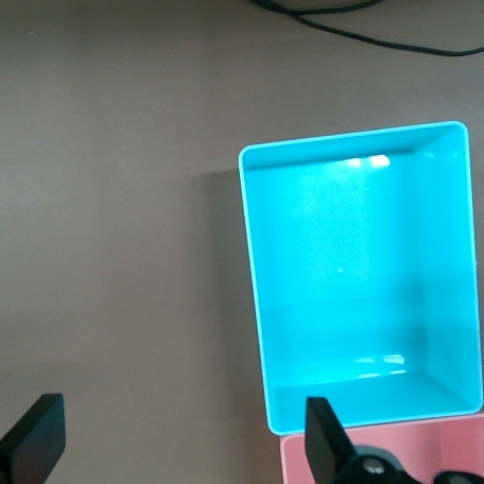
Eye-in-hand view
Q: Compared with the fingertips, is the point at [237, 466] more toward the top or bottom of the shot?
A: bottom
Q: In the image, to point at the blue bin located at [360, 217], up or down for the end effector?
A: up
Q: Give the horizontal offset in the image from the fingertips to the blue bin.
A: right 19.9 centimeters
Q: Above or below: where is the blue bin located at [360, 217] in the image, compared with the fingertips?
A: above
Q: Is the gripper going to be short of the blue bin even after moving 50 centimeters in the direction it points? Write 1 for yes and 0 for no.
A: 0
